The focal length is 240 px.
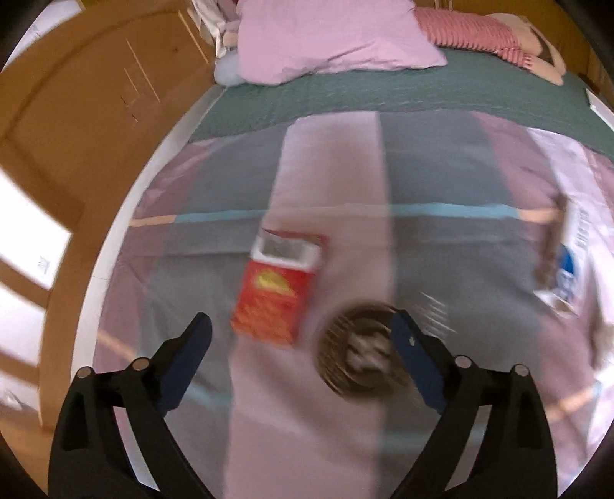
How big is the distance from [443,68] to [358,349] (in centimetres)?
57.9

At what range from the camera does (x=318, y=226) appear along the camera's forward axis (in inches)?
9.09

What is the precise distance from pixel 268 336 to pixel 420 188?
0.20m

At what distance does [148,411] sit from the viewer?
1.77 inches

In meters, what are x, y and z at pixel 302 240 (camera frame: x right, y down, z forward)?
(-0.002, -0.007, 0.197)

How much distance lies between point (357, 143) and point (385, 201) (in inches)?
3.99

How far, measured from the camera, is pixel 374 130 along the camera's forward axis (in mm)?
279

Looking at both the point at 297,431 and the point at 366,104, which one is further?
the point at 366,104

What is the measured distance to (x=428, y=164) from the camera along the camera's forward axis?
0.23 m

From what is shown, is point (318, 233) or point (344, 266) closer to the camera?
point (344, 266)

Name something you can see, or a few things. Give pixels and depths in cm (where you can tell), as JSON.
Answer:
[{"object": "striped bedspread", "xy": [330, 173], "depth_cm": 26.0}, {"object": "pink pillow", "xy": [330, 38]}, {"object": "red carton", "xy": [276, 292], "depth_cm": 18.2}, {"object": "round brown emblem", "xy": [361, 353], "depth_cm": 16.7}]

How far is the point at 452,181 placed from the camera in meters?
0.21

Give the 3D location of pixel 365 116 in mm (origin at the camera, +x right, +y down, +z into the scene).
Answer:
(89, -194, 299)

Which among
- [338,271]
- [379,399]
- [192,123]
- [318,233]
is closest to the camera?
[379,399]

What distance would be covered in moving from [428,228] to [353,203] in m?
0.08

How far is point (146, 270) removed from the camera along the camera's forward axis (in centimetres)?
27.9

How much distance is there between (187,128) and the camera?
0.47 meters

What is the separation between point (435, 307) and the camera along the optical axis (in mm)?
165
